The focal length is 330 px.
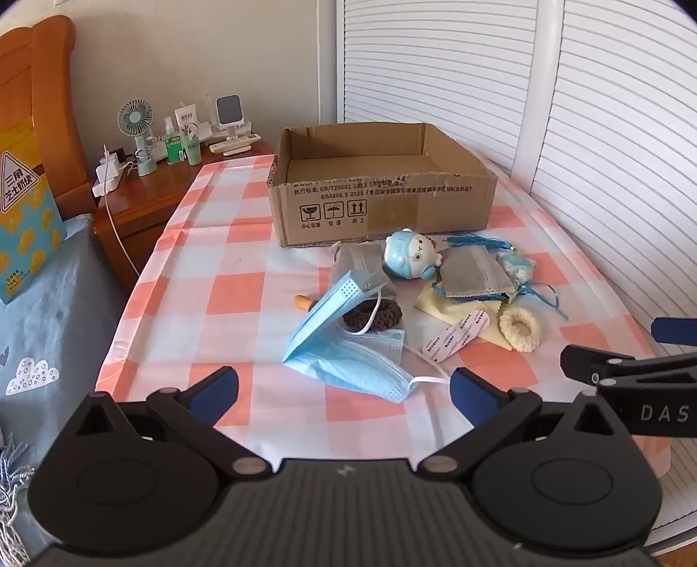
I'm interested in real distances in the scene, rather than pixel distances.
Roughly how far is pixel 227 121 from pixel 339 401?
2.562 ft

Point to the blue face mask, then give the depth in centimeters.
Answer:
(344, 353), 23.3 centimeters

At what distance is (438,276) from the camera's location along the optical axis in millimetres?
302

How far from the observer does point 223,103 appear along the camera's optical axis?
692mm

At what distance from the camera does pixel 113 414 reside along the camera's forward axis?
2.63 inches

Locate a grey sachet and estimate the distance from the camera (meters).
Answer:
(355,271), 0.212 meters

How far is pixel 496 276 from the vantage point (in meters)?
0.280

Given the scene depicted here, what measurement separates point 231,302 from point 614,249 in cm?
55.9

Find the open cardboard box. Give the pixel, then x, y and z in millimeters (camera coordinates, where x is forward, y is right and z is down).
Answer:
[384, 205], at (331, 42, -92)

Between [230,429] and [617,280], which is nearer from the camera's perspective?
[230,429]

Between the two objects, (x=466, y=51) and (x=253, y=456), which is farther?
(x=466, y=51)

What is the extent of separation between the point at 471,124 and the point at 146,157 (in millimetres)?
804

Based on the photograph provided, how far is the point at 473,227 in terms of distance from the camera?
36.5 cm

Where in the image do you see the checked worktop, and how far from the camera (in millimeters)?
(227, 279), 324 millimeters

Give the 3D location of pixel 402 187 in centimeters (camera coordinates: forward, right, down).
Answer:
(31.9, 6.0, -10.9)

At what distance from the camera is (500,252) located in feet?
1.103

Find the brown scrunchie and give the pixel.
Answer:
(375, 315)

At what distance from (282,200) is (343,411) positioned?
0.208 m

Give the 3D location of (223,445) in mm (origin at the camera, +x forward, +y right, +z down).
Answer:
(65, -28, 35)

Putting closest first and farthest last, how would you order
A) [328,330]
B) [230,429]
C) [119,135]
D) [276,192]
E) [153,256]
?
[230,429] < [328,330] < [276,192] < [153,256] < [119,135]

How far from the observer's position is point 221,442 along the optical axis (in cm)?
6.6

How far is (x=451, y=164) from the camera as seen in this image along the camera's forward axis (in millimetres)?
441
